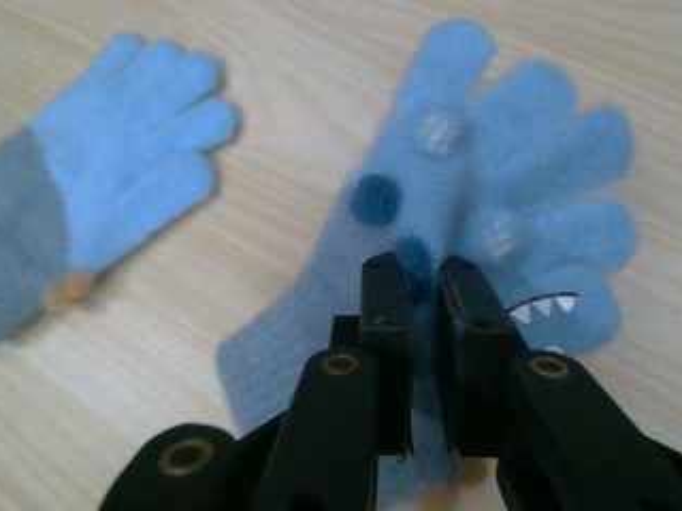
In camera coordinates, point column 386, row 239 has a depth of 8.8 centimeters.
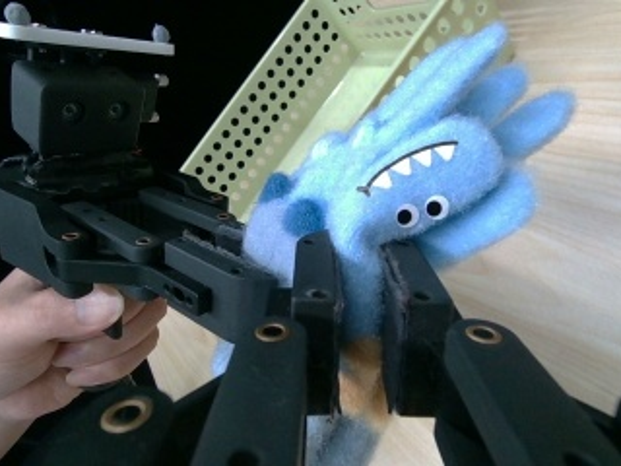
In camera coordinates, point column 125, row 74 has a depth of 17.8 centimeters.
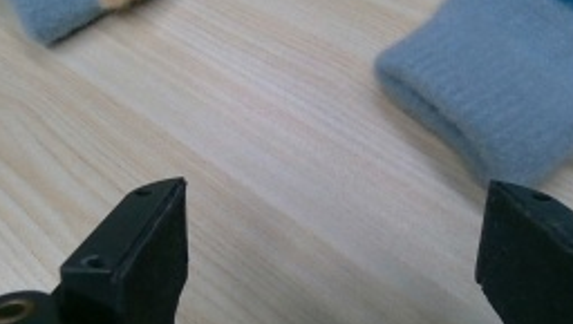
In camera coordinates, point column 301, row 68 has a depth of 16.3 centimeters.
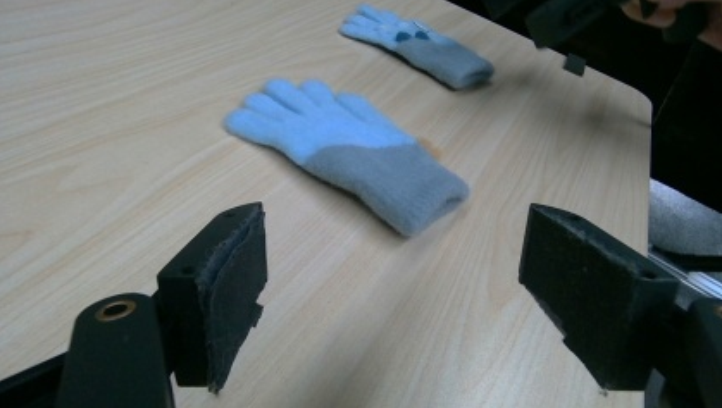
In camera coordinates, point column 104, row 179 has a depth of 16.6 centimeters.
